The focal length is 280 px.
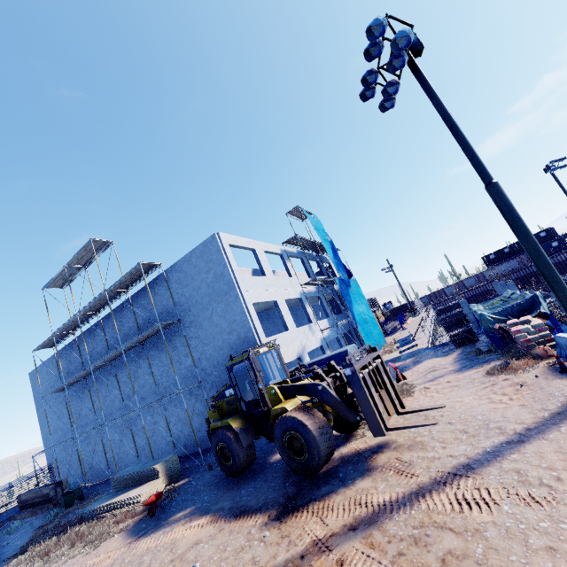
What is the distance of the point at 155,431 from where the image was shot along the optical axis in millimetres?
19766

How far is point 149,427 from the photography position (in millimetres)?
20078

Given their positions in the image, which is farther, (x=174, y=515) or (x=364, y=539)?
(x=174, y=515)

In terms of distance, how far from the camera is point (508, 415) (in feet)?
24.5

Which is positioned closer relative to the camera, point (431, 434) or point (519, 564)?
point (519, 564)

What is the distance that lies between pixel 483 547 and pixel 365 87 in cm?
1232

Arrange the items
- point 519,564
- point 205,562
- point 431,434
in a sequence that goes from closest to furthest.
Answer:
point 519,564 → point 205,562 → point 431,434

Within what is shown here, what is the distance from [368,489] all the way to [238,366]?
719 centimetres

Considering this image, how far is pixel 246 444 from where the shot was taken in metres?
10.9

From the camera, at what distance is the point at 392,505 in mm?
5949

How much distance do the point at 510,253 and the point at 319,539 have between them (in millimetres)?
74670

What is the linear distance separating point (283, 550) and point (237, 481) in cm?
544

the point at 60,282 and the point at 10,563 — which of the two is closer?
the point at 10,563

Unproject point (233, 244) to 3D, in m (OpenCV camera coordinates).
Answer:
(-3.18, -2.44, 17.98)

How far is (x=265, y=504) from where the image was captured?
8.29 meters

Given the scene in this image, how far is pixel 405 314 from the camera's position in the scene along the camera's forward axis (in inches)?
2170

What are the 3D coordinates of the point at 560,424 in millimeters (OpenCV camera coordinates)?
(6130, 3129, 6277)

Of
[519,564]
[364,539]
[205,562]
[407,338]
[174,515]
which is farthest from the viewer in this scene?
[407,338]

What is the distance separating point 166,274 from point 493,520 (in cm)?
1901

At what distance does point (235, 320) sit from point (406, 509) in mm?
12190

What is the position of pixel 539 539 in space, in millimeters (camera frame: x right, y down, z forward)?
(3658, 3658, 4043)

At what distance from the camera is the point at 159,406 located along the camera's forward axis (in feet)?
61.6

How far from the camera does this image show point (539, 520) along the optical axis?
14.2 ft
